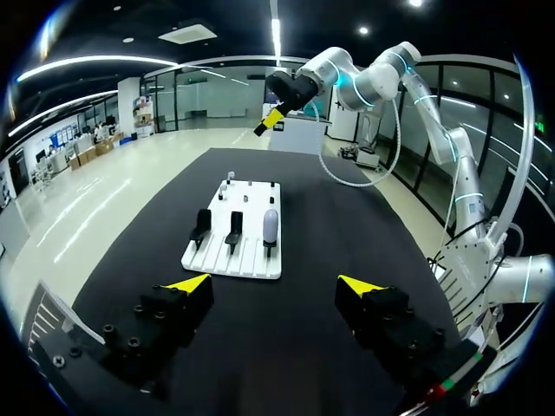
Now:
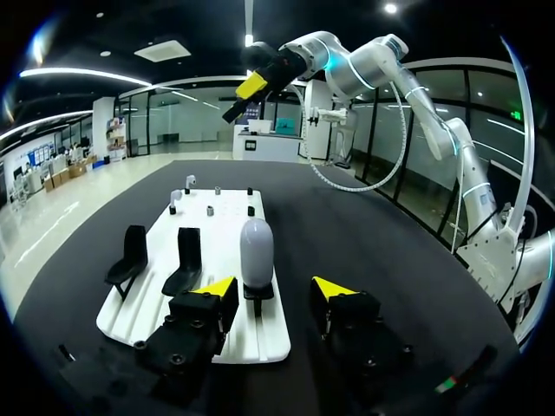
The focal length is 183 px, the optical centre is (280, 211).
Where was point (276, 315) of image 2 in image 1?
[276, 257]
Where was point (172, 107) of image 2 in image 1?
[199, 84]
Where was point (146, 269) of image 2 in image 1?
[210, 233]
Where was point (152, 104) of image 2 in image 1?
[179, 81]
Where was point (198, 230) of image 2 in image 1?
[242, 213]
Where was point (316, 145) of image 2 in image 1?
[344, 127]
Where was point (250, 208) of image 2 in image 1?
[271, 198]
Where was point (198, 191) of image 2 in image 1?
[236, 182]
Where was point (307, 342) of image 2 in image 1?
[290, 273]
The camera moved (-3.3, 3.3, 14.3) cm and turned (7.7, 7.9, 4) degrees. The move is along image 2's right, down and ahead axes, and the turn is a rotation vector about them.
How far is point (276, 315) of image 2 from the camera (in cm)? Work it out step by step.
In image 1: (276, 257)
Lens distortion: too large to triangulate
Depth ≈ 12.2 cm
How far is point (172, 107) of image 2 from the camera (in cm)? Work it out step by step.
In image 1: (199, 84)
Lens distortion: too large to triangulate
Depth ≈ 387.8 cm
